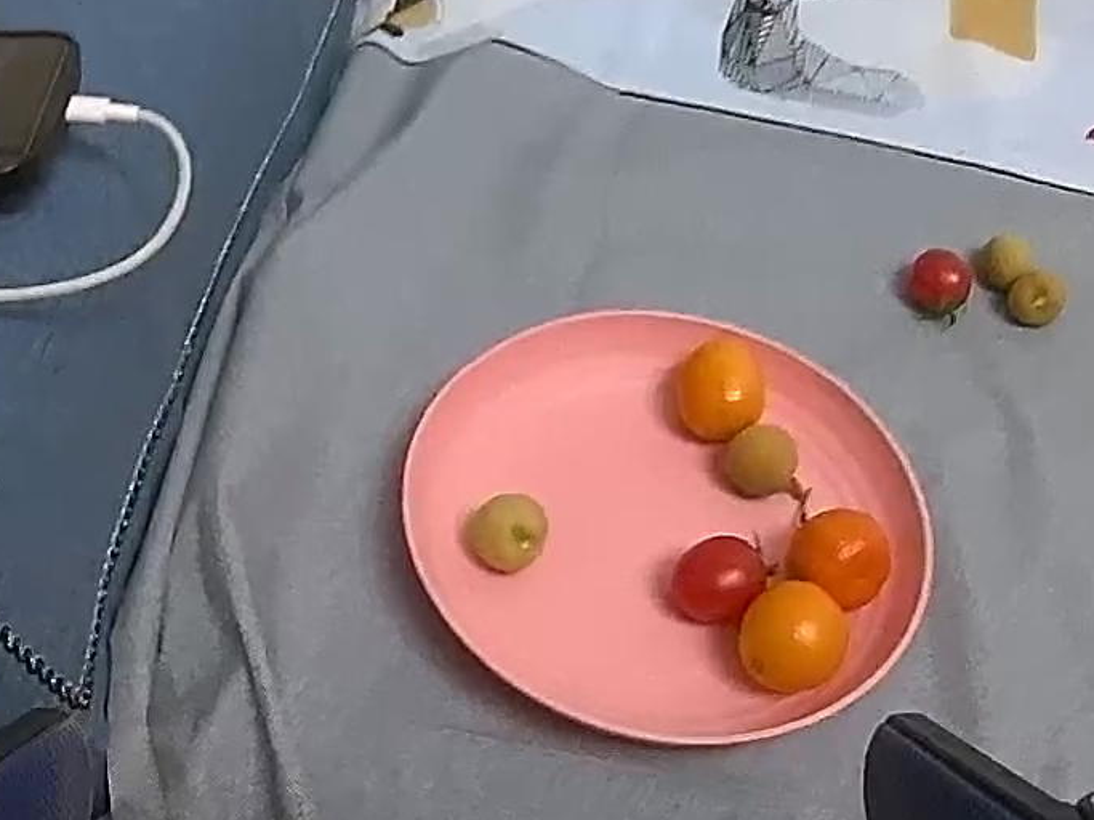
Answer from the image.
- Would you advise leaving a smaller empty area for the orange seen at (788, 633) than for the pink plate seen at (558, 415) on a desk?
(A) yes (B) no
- (A)
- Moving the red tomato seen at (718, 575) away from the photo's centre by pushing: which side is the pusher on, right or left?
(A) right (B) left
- (B)
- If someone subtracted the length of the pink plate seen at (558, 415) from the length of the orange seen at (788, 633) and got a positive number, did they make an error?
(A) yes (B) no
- (A)
